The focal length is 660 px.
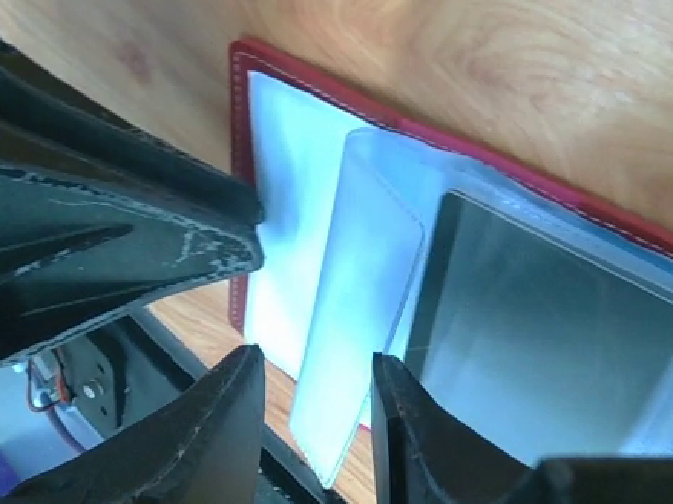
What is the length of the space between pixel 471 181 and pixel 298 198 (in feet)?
0.191

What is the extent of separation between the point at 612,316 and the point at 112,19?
17.6 cm

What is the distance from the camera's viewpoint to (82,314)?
174 millimetres

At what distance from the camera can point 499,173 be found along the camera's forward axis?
0.139 m

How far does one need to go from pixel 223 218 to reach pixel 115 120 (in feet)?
0.124

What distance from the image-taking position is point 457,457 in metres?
0.083

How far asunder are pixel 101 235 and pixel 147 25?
0.076m

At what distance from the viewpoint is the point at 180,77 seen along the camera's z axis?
7.97 inches

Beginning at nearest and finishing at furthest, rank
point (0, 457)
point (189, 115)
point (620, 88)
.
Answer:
point (620, 88), point (189, 115), point (0, 457)

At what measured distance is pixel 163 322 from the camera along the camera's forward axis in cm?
28.4

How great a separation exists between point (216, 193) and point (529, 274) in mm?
89

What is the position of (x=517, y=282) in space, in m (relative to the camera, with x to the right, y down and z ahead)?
(0.038, 0.007, 0.137)

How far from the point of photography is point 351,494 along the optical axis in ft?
0.781

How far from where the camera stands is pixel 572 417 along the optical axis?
141 millimetres

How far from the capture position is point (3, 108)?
15.9 cm

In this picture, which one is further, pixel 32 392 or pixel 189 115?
pixel 32 392

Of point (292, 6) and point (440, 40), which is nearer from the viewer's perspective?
point (440, 40)

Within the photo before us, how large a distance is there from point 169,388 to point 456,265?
0.203 meters

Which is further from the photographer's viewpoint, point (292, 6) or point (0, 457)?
point (0, 457)

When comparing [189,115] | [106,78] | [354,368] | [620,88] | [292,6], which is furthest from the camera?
[106,78]

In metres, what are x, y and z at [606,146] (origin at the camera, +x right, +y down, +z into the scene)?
(0.050, -0.020, 0.123)

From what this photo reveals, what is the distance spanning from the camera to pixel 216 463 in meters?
0.097

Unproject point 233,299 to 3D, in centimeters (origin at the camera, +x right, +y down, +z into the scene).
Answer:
(-3.7, 1.7, 23.5)
